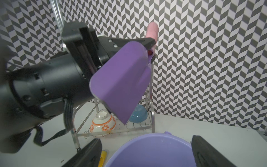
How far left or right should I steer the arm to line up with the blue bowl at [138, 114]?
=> 1.3 centimeters to the left
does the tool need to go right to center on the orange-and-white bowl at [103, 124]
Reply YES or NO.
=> NO
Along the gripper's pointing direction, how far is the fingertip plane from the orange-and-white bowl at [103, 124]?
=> ~21.9 centimeters
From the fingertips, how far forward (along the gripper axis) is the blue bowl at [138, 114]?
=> ~29.2 centimeters
